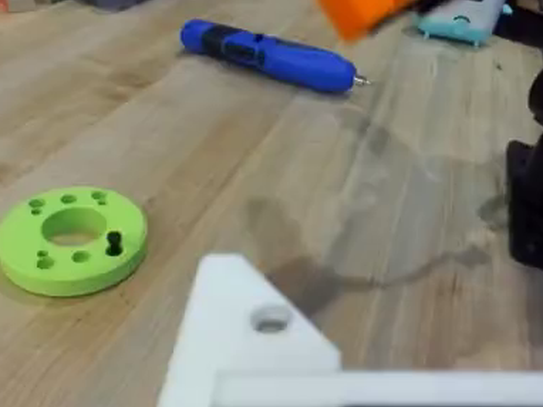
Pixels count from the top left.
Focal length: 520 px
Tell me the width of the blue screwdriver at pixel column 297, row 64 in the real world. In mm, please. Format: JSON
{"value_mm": 41}

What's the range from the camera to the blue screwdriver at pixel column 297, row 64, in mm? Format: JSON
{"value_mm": 574}

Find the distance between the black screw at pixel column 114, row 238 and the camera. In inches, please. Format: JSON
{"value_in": 12.9}

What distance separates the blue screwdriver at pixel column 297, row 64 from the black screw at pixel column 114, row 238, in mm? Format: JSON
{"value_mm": 315}

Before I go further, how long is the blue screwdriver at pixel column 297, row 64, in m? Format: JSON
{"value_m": 0.227}

